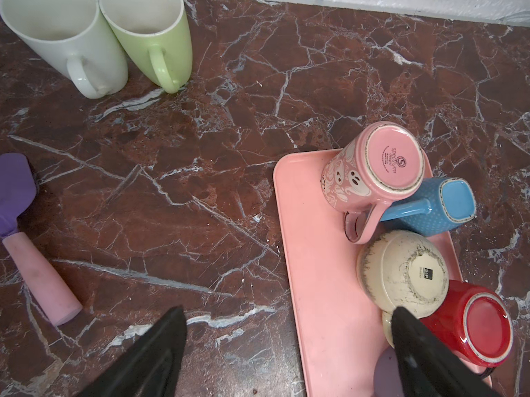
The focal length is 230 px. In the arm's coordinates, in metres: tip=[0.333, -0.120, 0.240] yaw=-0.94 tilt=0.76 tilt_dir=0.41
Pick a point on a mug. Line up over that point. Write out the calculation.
Mug: at (52, 15)
Going straight down, the gripper lands at: (253, 278)
Gap right in the image ≈ -0.238 m
Gap up in the image ≈ 0.272 m
Image right, in the arm's axes = (cos(yaw), sin(yaw)) = (cos(-0.94), sin(-0.94)) = (0.590, -0.808)
Image up, in the arm's axes = (-sin(yaw), cos(yaw)) = (0.808, 0.590)
Move = gap right * image right + gap up * image up = -0.238 * (0.590, -0.808) + 0.272 * (0.808, 0.590) = (0.079, 0.353) m
Target = tip + move = (0.333, -0.120) + (0.079, 0.353) = (0.412, 0.233) m
Distance to move = sqrt(0.079^2 + 0.353^2) = 0.362 m
Lined up before the move (within 0.02 m)? 0.362 >= 0.02, so no
